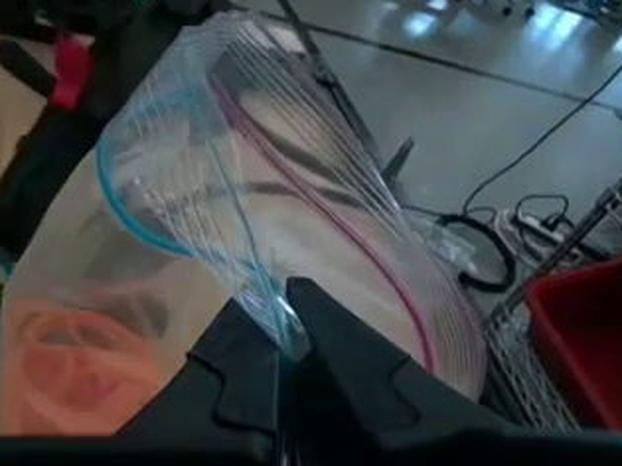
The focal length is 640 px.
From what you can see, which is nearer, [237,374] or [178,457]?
[178,457]

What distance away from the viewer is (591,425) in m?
1.23

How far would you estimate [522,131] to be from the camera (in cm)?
316.8

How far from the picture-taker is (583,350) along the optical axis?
1363 millimetres

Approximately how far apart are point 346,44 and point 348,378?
124.70 inches

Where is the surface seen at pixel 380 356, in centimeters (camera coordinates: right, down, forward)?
(0.7, 1.4, 7.6)

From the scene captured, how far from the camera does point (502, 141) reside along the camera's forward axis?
2.99 m

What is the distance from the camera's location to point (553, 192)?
2784 mm

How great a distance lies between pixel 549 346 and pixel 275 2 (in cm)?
233.2

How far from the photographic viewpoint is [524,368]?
4.543 feet

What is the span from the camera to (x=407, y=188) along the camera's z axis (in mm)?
2307

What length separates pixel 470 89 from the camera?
3301mm

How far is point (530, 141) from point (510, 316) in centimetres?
186.7

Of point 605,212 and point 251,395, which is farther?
point 605,212

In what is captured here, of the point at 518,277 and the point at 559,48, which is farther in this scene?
the point at 559,48

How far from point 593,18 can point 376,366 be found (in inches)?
217.77

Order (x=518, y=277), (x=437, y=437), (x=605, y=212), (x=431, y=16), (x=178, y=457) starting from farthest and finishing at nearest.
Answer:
(x=431, y=16), (x=518, y=277), (x=605, y=212), (x=437, y=437), (x=178, y=457)

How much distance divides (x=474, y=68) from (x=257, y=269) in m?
3.66

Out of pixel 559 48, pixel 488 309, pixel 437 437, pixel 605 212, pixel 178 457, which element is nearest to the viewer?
pixel 178 457

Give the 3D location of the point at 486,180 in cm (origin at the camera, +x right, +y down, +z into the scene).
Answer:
(66.4, -20.6, 260.5)

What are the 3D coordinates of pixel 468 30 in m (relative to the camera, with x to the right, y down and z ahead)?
(0.937, -1.227, 3.994)

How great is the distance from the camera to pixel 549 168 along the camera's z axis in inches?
116.92

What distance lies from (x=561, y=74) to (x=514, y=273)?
234.4 centimetres
